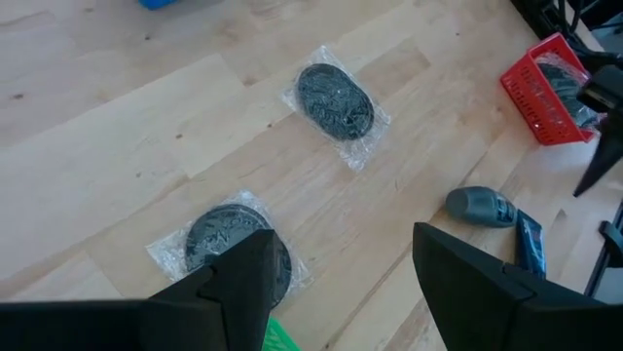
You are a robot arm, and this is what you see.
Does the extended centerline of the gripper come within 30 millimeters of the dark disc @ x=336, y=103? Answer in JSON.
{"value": true}
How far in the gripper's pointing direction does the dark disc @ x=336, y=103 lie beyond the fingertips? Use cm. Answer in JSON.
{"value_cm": 26.0}
